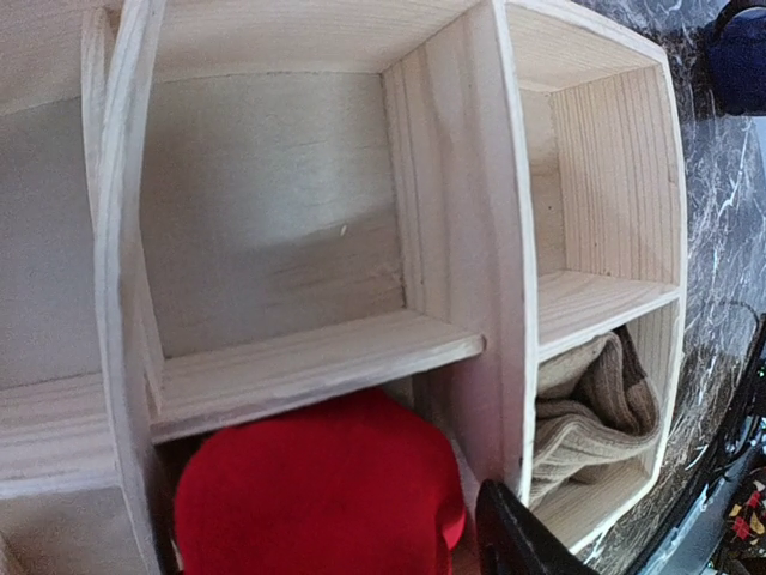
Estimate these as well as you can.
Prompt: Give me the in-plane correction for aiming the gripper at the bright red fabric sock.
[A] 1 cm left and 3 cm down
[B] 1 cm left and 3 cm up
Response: [B] 1 cm left and 3 cm up

